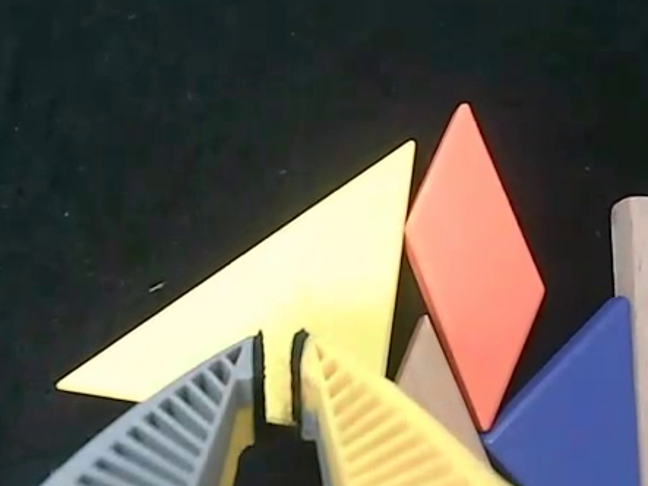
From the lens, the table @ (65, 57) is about 16 centimetres away.
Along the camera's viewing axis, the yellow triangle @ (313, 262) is 15 centimetres out.
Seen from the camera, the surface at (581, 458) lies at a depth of 14 centimetres.
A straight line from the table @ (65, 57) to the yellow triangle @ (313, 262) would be 8 centimetres long.
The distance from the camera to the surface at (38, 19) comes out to 16 centimetres.
